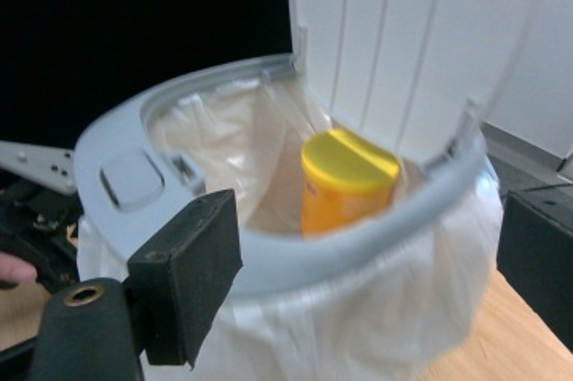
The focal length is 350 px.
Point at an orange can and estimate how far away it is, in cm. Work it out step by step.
Pixel: (351, 169)
Opposite edges: (305, 181), (395, 181)
Apparent size = 395 - 305 = 90 px
Real size ≈ 6.1 cm
Depth = focal length * real size / apparent size = 350 * 6.1 / 90 = 23.7 cm
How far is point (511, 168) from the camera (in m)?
1.666
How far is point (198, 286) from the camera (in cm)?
7.2
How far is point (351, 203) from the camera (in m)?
0.231
